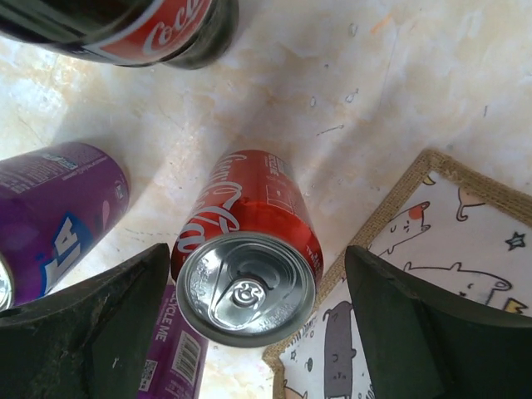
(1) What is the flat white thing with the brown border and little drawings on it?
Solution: It looks like a patterned mat or cloth with small cartoon-like drawings.
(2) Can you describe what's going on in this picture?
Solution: A gripper with two dark fingers is positioned around a red cola can on a pale, marbled surface. Purple packaged items lie to the left, and a dark bottle with a red label is at the top left. On the right is a white, brown-edged mat or cloth with small drawings.
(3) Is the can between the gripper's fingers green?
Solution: No, it's red.
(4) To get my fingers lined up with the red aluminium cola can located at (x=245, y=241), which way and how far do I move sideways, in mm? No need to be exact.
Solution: 4 mm to the left, roughly.
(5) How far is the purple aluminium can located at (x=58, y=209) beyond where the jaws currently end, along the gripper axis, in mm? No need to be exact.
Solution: About 13 mm.
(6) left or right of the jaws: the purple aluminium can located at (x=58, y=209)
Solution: Left!
